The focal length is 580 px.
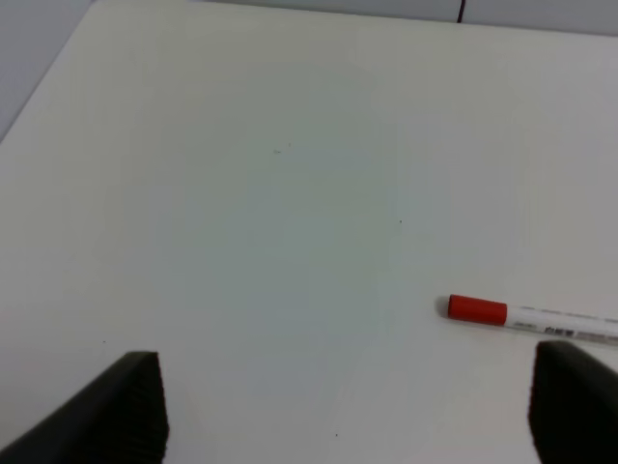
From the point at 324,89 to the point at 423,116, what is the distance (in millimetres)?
98

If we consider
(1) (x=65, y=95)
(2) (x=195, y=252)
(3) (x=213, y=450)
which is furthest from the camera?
(1) (x=65, y=95)

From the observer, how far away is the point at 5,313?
1.304ft

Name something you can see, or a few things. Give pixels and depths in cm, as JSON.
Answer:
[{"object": "red-capped marker", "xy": [530, 317], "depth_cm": 41.1}]

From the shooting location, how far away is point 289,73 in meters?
0.579

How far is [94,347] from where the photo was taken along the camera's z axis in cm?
38.6

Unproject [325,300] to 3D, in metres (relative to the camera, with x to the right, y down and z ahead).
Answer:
(0.008, 0.046, 0.419)

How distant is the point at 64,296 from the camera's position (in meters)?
0.408

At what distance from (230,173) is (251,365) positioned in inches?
6.93

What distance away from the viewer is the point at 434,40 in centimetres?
62.9

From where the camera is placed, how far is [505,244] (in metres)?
0.462

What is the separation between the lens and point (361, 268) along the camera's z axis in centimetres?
43.9

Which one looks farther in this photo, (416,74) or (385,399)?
(416,74)

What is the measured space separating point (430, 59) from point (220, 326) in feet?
1.207

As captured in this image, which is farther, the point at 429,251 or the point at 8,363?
the point at 429,251

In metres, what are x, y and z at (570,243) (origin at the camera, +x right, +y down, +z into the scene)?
(0.202, 0.006, 0.467)

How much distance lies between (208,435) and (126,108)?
312 millimetres

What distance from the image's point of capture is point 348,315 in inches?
16.24
